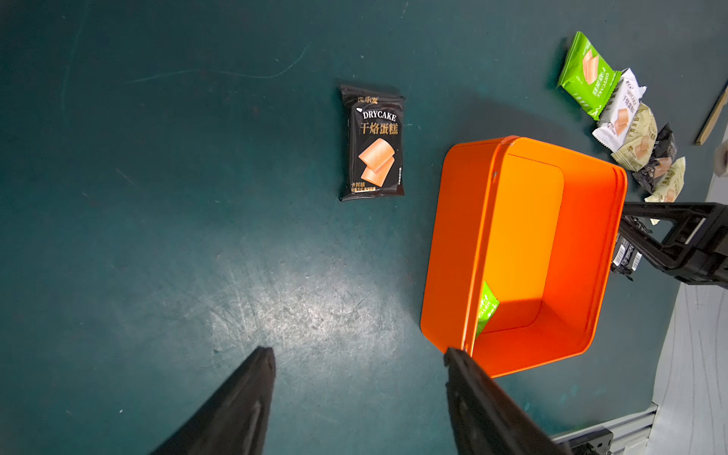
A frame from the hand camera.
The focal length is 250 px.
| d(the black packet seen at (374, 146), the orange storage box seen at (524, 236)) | 210 mm |
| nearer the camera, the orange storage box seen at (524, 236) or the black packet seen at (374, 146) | the black packet |
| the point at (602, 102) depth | 288 mm |
